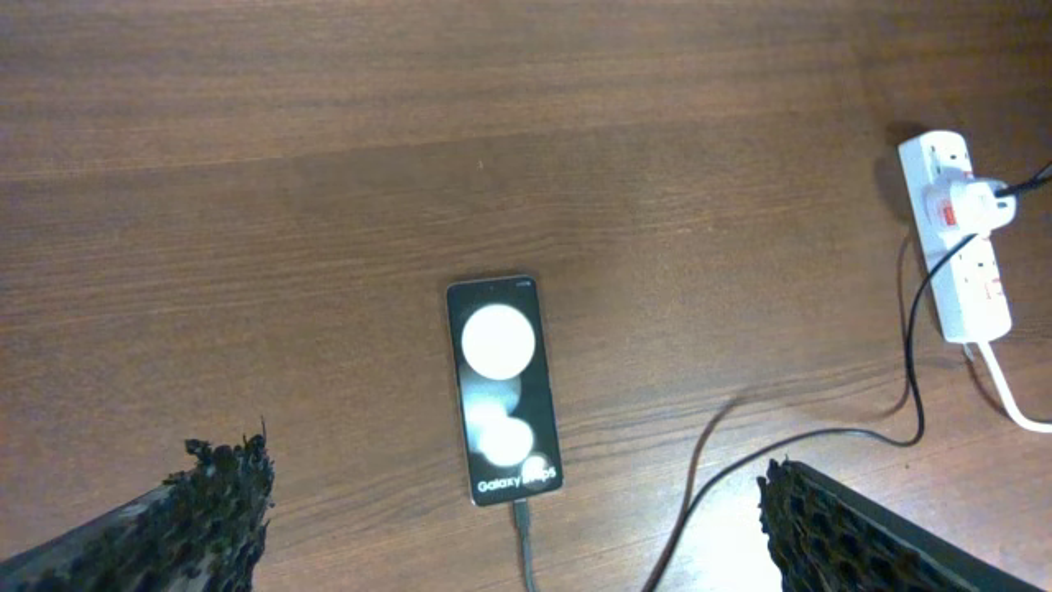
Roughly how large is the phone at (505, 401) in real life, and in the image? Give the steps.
Physical span ≈ 16.3 cm
Opposite edges: (490, 280), (518, 497)
Span in the image = √((518 - 490)² + (497 - 280)²) = 219 px
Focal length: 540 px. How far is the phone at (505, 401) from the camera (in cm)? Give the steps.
Distance from the camera = focal length · physical span / span in the image = 540 · 16.3 / 219 = 40.2 cm
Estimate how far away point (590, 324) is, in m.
0.432
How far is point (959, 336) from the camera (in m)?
0.508
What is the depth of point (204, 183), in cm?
37.5
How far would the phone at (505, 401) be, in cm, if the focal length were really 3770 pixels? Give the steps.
Distance from the camera = focal length · physical span / span in the image = 3770 · 16.3 / 219 = 280.6 cm
